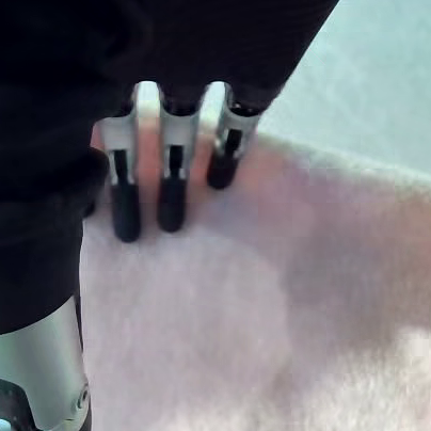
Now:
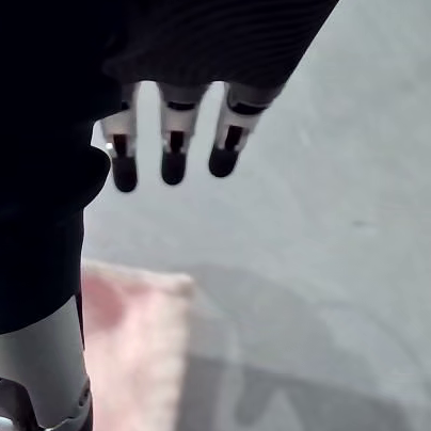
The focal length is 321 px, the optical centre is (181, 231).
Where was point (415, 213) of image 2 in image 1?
out of view
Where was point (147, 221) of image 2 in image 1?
[413, 166]
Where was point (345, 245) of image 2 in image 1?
out of view
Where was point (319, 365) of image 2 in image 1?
out of view
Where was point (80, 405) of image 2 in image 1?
on the gripper
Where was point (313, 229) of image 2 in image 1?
out of view
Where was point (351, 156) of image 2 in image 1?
out of view
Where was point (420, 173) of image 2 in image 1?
out of view
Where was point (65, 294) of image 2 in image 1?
on the gripper
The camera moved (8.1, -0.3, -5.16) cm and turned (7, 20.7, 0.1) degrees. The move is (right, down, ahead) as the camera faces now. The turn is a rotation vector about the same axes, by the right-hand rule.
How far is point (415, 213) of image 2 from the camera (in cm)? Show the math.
Match in image 1: out of view, so can't triangulate
Depth by eye ~ 36.6 cm
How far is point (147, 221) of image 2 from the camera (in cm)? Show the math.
Match in image 1: (413, 166)
Lens distortion: small
Without the rotation = (413, 166) rotated by (-7, -20.7, -0.1) degrees = (266, 213)
Shift in x = 266 - 147 = 119 px
Pixels from centre = 266 - 181 = 85 px
Depth = (focal length * move right - pixels from centre * move ahead) / shift = (321 * 8.1 - 85 * (-5.16)) / 119 = (2600.1 - (-438.6)) / 119 = 3038.7 / 119 = 25.5 cm
